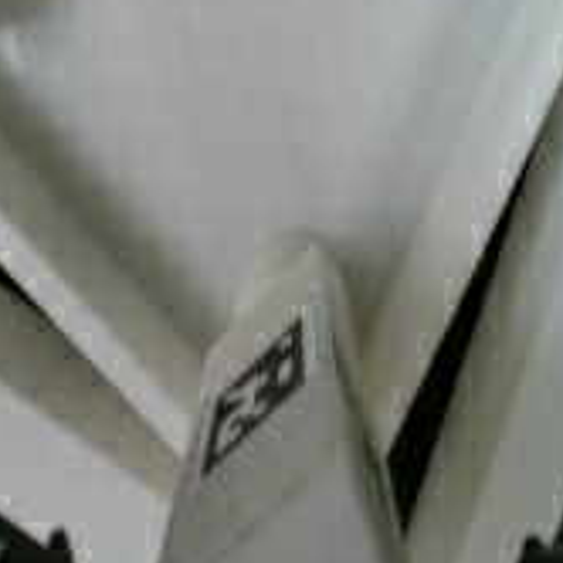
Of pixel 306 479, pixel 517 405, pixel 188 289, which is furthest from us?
pixel 188 289

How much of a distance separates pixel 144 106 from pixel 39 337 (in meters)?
0.046

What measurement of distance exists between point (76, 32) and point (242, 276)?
0.190ft

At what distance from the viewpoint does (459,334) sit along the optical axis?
0.158m

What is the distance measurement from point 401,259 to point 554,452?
0.151ft

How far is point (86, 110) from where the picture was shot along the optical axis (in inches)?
5.71

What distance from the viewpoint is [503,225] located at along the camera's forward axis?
15.0 centimetres

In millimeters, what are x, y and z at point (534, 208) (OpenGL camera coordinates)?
(62, 10, -136)

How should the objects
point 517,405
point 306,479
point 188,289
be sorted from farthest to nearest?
point 188,289 > point 517,405 > point 306,479

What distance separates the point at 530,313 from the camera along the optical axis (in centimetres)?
12.7

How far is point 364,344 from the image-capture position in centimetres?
15.4

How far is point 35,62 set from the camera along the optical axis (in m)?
0.142

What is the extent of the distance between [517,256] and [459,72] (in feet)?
0.100

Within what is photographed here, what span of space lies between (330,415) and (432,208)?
8.5 cm

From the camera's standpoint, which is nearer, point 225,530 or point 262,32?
point 225,530

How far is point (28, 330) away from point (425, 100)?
0.373 ft

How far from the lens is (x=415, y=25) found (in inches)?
5.60

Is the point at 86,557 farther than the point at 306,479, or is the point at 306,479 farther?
the point at 86,557

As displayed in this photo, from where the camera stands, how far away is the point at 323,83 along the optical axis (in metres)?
0.145

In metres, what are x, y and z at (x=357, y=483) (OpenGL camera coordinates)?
(0.010, -0.014, -0.067)

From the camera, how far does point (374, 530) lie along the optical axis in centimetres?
6.8

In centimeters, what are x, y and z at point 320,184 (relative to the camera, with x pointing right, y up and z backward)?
(1.1, 1.5, -14.8)

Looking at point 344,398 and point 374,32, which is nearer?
point 344,398
